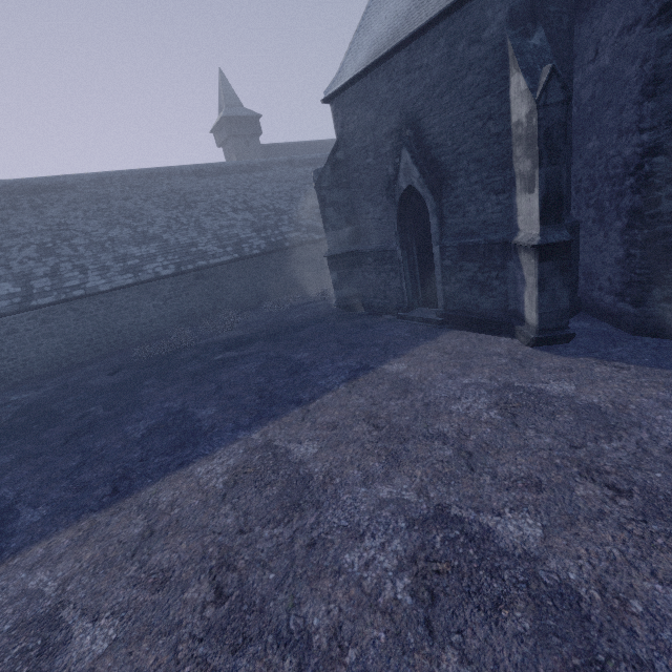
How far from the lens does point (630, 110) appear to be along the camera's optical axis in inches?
254

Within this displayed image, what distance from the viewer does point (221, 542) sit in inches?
172

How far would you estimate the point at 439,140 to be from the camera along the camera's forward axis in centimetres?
893

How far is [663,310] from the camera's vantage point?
680 cm

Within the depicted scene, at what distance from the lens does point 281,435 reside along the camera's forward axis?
6.44 m

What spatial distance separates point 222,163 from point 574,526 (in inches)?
1037

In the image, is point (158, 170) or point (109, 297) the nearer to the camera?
point (109, 297)

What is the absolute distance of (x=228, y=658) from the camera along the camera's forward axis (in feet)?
10.3

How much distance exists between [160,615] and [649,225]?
392 inches

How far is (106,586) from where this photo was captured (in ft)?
13.5

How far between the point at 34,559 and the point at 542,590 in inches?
254

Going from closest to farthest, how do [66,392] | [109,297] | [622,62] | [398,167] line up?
[622,62]
[398,167]
[66,392]
[109,297]

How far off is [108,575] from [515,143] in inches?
411

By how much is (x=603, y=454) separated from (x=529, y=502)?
1.39 metres

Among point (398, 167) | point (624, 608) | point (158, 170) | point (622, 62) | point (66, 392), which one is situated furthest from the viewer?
point (158, 170)

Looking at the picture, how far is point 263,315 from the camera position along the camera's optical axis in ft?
55.4

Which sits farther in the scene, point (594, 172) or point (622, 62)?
point (594, 172)

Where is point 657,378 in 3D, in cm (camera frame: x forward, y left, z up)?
(576, -552, -73)

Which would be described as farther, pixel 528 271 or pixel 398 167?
pixel 398 167

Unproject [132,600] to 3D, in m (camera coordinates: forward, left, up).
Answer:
(3.87, 2.34, -3.04)

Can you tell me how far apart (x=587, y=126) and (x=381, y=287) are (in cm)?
692

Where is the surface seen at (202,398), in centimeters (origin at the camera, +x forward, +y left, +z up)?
(881, 351, -164)

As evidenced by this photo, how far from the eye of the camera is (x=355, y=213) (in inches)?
496
